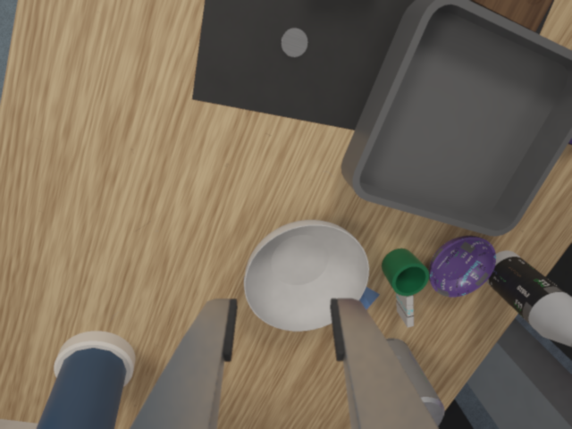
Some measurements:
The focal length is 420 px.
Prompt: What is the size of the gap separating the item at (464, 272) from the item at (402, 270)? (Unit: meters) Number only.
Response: 0.010

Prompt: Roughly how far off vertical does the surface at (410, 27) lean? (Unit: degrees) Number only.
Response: 0

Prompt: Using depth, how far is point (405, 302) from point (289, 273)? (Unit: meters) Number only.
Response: 0.154

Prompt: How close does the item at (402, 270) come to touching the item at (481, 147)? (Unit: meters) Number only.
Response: 0.058

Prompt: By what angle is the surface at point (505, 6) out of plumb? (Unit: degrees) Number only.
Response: 90

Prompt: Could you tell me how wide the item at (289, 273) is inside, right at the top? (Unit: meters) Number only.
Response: 0.141

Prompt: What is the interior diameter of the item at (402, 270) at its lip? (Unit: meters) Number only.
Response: 0.038

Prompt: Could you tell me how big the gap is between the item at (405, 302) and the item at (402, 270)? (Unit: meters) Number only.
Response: 0.004

